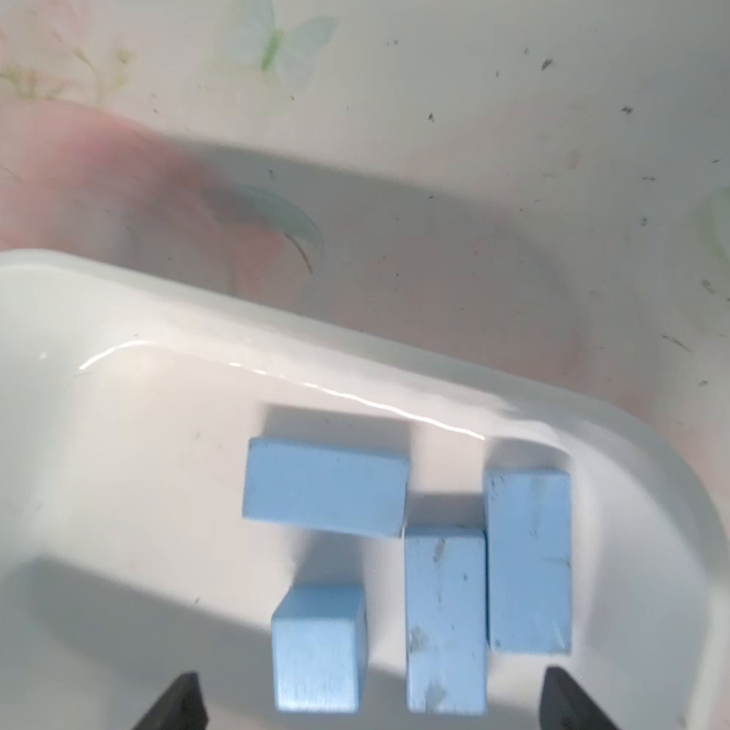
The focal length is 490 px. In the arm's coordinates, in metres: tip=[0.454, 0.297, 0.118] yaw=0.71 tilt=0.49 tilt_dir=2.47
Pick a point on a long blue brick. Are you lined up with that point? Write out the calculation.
Long blue brick: pixel (526, 495)
Spot straight below the gripper: (389, 552)
Offset right in the picture ~ 0.049 m
Offset up in the picture ~ 0.024 m
Picture right, in the arm's axes = (cos(yaw), sin(yaw)) = (cos(0.71), sin(0.71)) = (0.758, 0.652)
Picture up, in the arm's axes = (-sin(yaw), cos(yaw)) = (-0.652, 0.758)
Move = offset right * picture right + offset up * picture up = 0.049 * (0.758, 0.652) + 0.024 * (-0.652, 0.758) = (0.021, 0.050) m
New position = tip + move = (0.454, 0.297) + (0.021, 0.050) = (0.475, 0.347) m
Length of the move = sqrt(0.021**2 + 0.050**2) = 0.054 m
Lined up (within 0.02 m)? 0.054 >= 0.02, so no
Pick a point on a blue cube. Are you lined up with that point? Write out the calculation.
Blue cube: pixel (321, 617)
Spot straight below the gripper: (389, 552)
Offset right in the picture ~ -0.022 m
Offset up in the picture ~ -0.014 m
Picture right, in the arm's axes = (cos(yaw), sin(yaw)) = (cos(0.71), sin(0.71)) = (0.758, 0.652)
Picture up, in the arm's axes = (-sin(yaw), cos(yaw)) = (-0.652, 0.758)
Move = offset right * picture right + offset up * picture up = -0.022 * (0.758, 0.652) + (-0.014) * (-0.652, 0.758) = (-0.008, -0.025) m
New position = tip + move = (0.454, 0.297) + (-0.008, -0.025) = (0.446, 0.272) m
Length of the move = sqrt((-0.008)**2 + (-0.025)**2) = 0.026 m
Lined up (within 0.02 m)? 0.026 >= 0.02, so no
